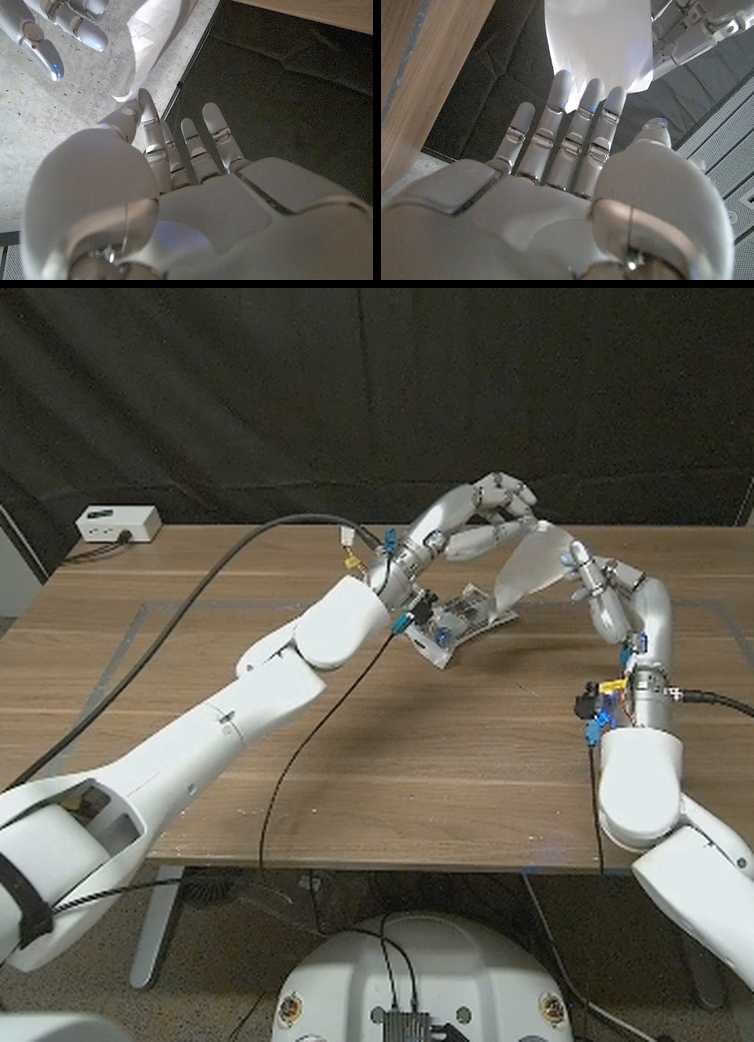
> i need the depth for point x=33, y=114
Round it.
Point x=33, y=114 sits about 0.63 meters away.
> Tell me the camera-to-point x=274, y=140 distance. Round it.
That's 0.51 meters.
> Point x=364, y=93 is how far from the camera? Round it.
Estimated at 0.41 meters.
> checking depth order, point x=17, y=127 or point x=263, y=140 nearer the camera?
point x=263, y=140
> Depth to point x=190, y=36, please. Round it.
Looks like 0.80 meters.
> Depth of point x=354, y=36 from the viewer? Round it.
Roughly 0.44 meters.
